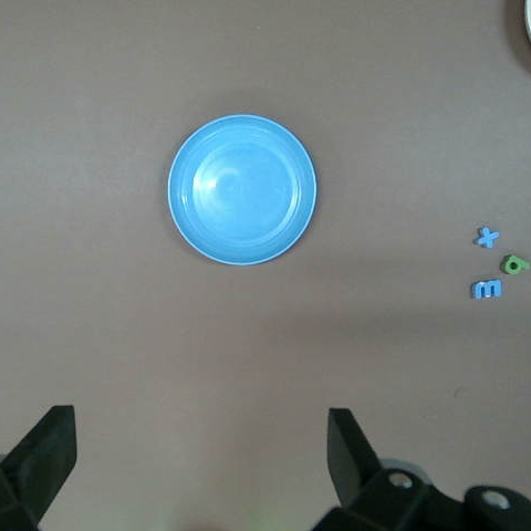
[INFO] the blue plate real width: 0.201 m
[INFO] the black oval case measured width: not visible
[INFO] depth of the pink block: pink block not found
